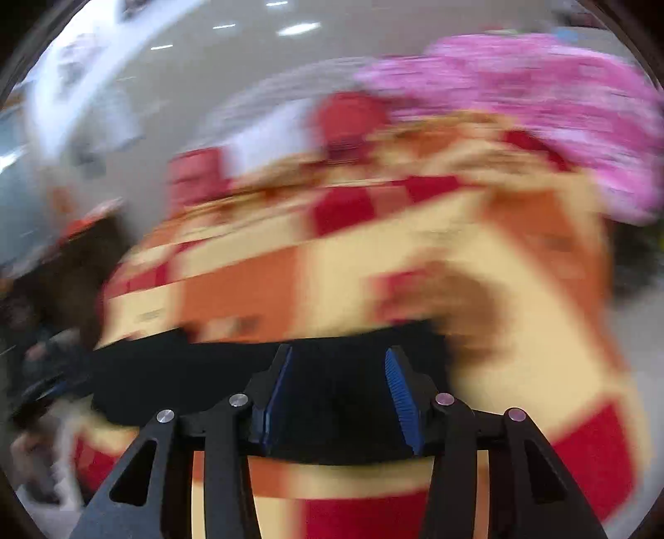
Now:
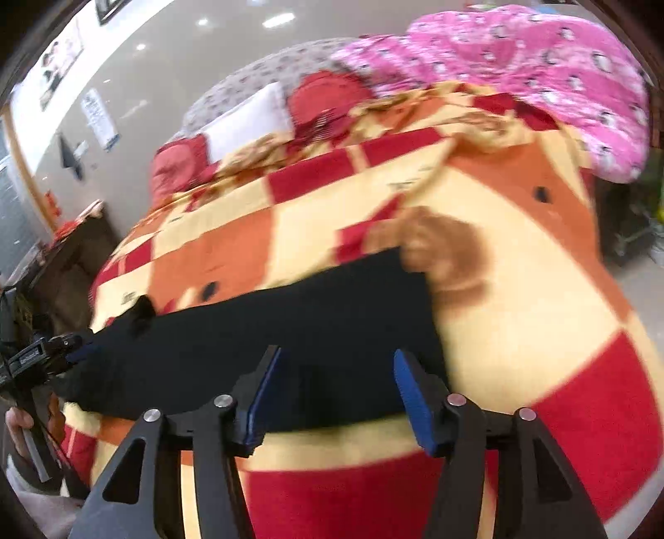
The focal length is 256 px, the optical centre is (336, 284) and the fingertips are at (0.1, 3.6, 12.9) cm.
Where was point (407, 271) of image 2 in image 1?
[433, 332]
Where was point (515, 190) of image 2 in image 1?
[533, 242]
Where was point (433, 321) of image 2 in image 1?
[453, 379]
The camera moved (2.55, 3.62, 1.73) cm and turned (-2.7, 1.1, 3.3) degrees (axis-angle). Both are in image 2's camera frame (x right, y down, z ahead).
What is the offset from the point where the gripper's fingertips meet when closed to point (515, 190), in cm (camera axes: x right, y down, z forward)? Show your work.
Same point in image 1: (533, 242)
Lens distortion: too large to triangulate
Estimated depth ~ 20.4 cm
Right of the camera ~ 18.6 cm
Down from the camera ~ -9.8 cm
From the fingertips = (right, down, depth) - fingertips = (18.6, -9.8, 20.4) - (0.1, 3.6, 12.9) = (18.5, -13.4, 7.5) cm
Would the fingertips close on that exact spot? no
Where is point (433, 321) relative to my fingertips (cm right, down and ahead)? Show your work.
Same point in image 1: (453, 379)
Lens distortion: too large to triangulate
Estimated depth ~ 14.7 cm
Right of the camera ~ 5.9 cm
Down from the camera ~ 2.3 cm
From the fingertips = (right, down, depth) - fingertips = (5.9, 2.3, 14.7) - (0.1, 3.6, 12.9) = (5.8, -1.3, 1.8) cm
Would the fingertips close on that exact spot? no
